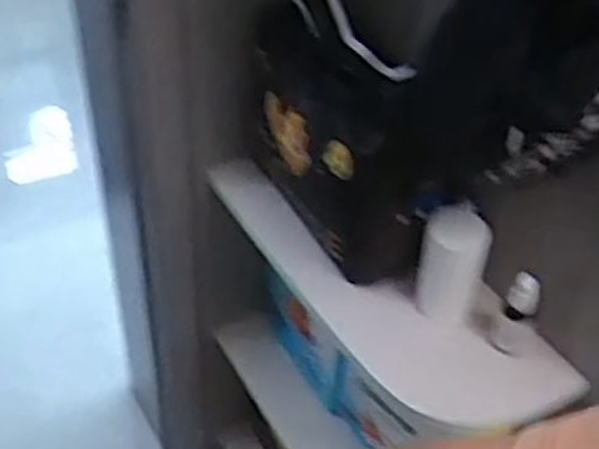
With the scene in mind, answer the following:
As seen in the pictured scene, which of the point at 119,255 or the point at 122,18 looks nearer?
the point at 122,18

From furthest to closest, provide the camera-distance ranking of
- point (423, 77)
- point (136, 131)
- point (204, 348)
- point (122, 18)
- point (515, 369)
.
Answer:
point (204, 348), point (136, 131), point (122, 18), point (515, 369), point (423, 77)

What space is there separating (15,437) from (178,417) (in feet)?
1.557

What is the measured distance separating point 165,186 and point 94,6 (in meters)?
0.266

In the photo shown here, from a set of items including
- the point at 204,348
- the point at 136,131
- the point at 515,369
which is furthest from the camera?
the point at 204,348

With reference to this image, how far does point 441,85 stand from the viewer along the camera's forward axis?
2.420 feet

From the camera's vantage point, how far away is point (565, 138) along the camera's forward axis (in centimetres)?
64.8

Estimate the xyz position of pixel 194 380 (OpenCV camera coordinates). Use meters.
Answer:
(-0.193, 0.287, 1.429)

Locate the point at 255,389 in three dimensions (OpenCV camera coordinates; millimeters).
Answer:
(-72, 269, 1270)

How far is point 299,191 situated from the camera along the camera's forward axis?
98.0 centimetres

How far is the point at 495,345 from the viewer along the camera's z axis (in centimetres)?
89.3

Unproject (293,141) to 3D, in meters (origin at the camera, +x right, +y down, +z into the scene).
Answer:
(-0.008, -0.101, 0.951)

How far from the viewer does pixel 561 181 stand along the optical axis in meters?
0.766

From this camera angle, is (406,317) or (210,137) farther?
(210,137)

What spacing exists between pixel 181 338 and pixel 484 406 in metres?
0.669

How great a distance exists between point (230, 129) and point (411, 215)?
30.8cm

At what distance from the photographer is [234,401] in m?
1.474

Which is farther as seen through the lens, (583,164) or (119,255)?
(119,255)

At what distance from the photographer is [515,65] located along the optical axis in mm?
673

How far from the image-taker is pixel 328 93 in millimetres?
960

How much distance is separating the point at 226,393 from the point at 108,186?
17.50 inches

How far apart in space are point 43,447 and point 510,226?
1299mm

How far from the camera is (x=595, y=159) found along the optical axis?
0.736 m
